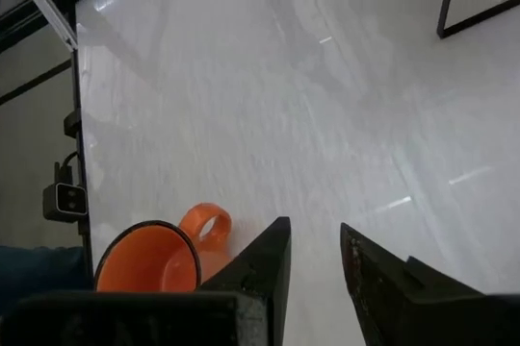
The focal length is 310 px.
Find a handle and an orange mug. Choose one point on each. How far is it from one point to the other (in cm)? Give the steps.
Handle: at (205, 210), depth ~ 30.2 cm
Orange mug: at (160, 259), depth ~ 34.3 cm
Gap in the image plane ~ 8.4 cm
Depth gap = 34.3 - 30.2 = 4.1 cm
Total distance = sqrt(gap in the image plane**2 + depth gap**2) = sqrt(8.4**2 + 4.1**2) = 9.3 cm
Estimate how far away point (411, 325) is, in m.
0.06
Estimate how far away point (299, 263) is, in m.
0.33
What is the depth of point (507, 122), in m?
0.31
